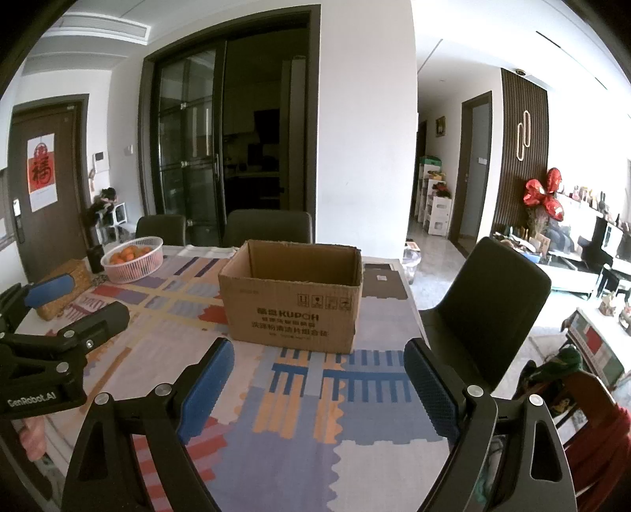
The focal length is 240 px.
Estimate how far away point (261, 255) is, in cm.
50.7
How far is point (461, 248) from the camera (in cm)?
294.8
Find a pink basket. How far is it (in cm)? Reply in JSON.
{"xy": [130, 271], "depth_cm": 60.6}
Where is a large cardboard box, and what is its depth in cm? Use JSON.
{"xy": [294, 295], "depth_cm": 36.8}
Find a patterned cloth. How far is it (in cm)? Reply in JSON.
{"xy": [303, 431], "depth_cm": 28.8}
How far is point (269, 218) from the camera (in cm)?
94.6
